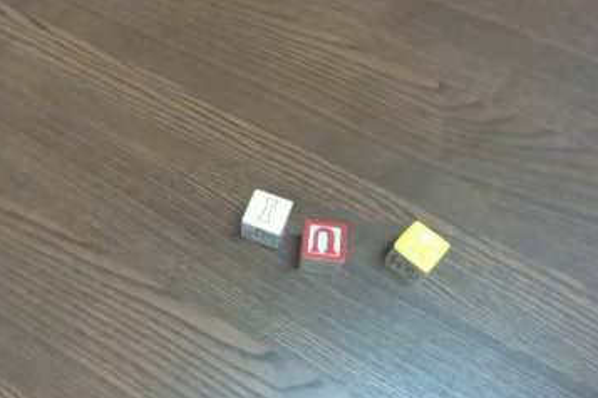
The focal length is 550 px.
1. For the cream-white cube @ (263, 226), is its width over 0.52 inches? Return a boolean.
True
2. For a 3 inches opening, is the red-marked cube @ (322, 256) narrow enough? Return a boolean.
True
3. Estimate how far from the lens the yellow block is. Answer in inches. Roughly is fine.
15
